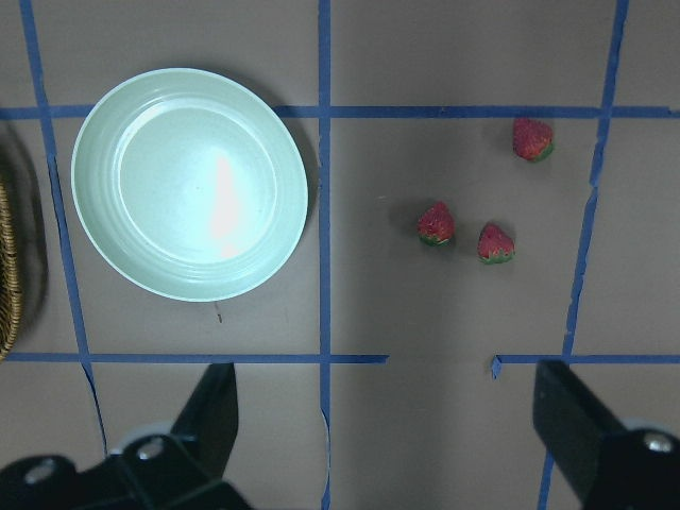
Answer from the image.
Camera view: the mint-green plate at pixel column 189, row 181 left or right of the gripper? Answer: left
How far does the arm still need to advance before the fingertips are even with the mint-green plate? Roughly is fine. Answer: 28 centimeters
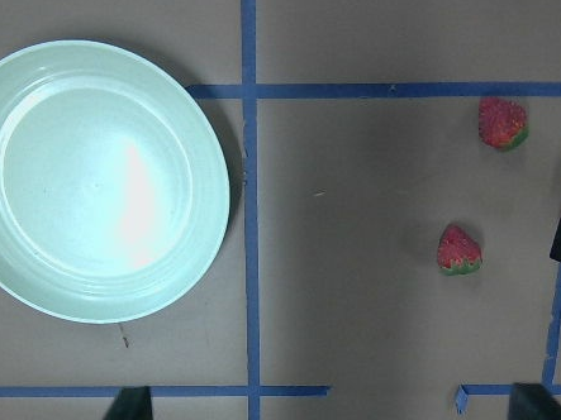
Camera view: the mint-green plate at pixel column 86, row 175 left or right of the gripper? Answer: left
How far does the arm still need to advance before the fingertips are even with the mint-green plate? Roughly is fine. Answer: 28 centimeters
